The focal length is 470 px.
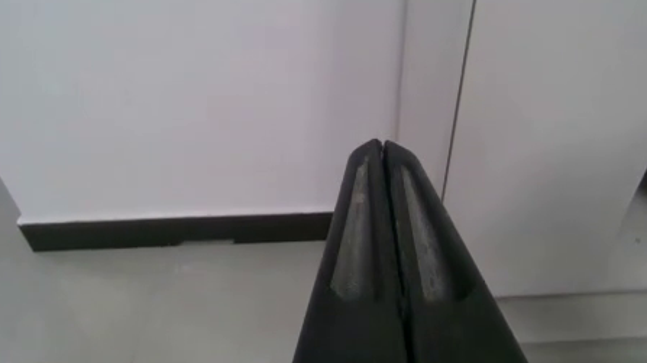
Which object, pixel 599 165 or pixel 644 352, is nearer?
pixel 599 165

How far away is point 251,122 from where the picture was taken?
66.8 cm

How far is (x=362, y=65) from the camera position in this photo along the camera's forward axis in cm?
61.8

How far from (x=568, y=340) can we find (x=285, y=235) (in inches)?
17.60

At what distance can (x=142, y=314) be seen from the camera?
27.14 inches

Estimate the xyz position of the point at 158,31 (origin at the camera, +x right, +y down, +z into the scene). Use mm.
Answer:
(-200, -184, 584)

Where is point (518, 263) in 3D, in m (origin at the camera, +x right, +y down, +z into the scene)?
(0.230, 0.097, 0.546)

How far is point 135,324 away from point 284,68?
1.350 feet

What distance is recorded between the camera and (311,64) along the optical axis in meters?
0.617

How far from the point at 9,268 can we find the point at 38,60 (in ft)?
1.149

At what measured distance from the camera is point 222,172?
0.723 m

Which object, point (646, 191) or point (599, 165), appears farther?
point (646, 191)

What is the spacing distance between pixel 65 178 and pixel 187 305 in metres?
0.264

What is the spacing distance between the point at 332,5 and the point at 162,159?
1.098ft

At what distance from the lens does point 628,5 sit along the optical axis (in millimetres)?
360

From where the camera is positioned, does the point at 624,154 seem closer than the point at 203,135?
Yes

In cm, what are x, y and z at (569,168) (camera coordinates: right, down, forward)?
(24.6, -1.3, 45.9)

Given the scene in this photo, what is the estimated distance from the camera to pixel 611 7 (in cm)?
36.1

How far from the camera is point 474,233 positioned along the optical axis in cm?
51.1

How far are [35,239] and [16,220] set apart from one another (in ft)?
0.269

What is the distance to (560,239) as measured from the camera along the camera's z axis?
521mm
